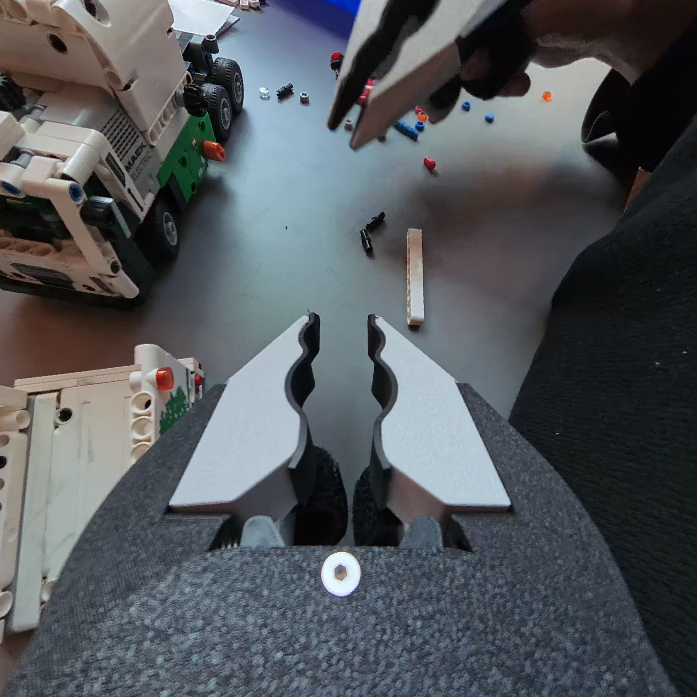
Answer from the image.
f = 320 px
Give me the range from the camera to the spot at pixel x=143, y=24.
a) 0.08 meters b) 0.14 meters
b

What's the range from the camera to the dark fabric mass located at x=622, y=385?
a) 0.13 meters b) 0.03 meters c) 0.08 meters d) 0.05 meters
a

The dark fabric mass located at x=622, y=385 and the spot at pixel x=462, y=292: distance?
a) 0.10 meters b) 0.03 meters c) 0.05 meters d) 0.18 meters
a

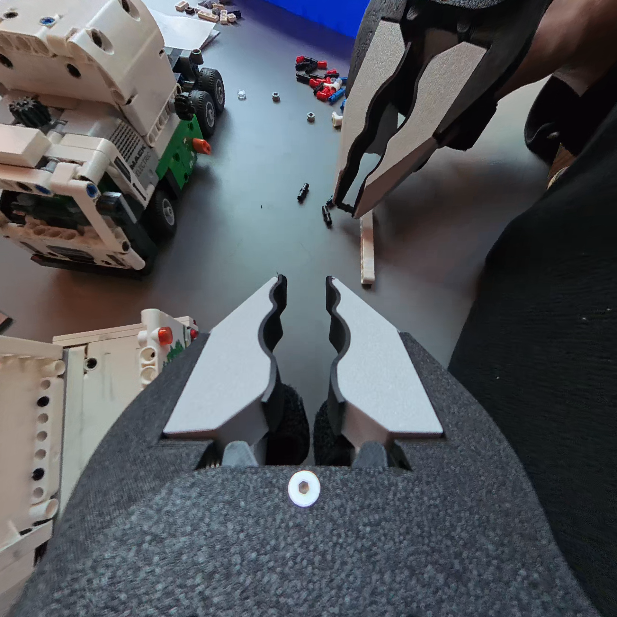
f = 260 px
Give me the range from the camera to the spot at pixel x=405, y=346.
a) 0.06 meters b) 0.09 meters
b

What's the range from the camera to the beam located at x=367, y=254?
a) 0.19 meters b) 0.10 meters
a

The beam located at x=367, y=254 and the spot at pixel x=473, y=201: distance?
a) 0.12 meters b) 0.19 meters c) 0.30 meters
a

